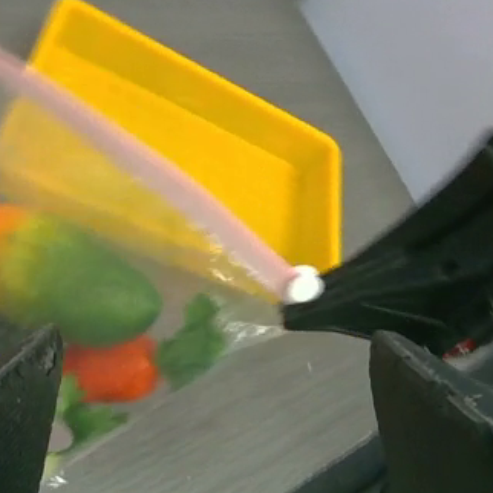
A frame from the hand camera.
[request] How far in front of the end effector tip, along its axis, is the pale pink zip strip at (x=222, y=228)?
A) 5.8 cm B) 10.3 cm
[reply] B
